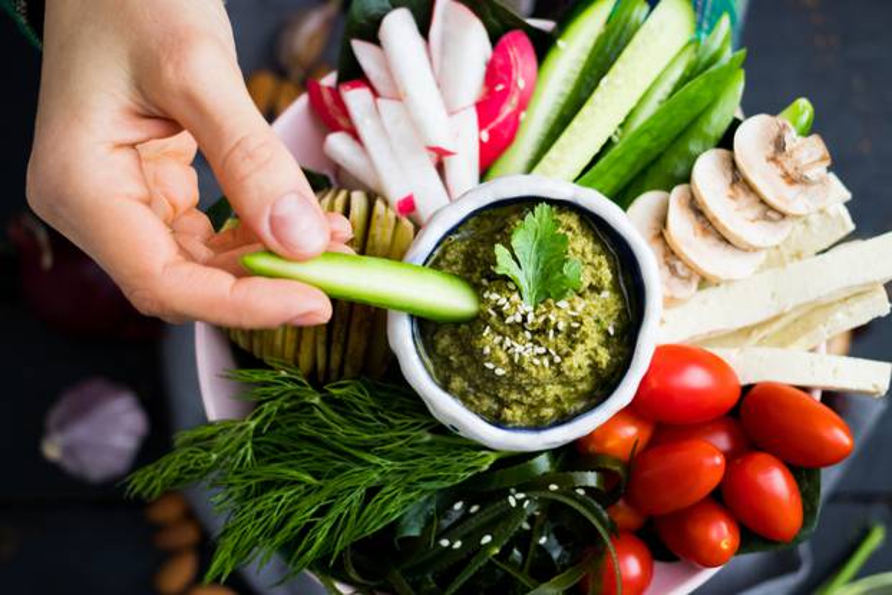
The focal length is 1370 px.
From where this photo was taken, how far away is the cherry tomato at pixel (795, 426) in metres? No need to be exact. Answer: It's roughly 0.46 meters from the lens.
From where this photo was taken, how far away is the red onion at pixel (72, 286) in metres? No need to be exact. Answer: It's roughly 0.59 meters from the lens.
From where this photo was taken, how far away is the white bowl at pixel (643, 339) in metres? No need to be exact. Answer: It's roughly 0.42 meters from the lens.
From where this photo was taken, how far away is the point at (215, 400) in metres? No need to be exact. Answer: It's roughly 0.47 meters from the lens.
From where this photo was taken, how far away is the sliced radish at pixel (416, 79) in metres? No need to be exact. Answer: It's roughly 0.48 meters from the lens.
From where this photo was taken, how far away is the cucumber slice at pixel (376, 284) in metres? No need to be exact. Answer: It's roughly 0.39 meters from the lens.
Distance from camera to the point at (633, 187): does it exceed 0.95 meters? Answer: No.
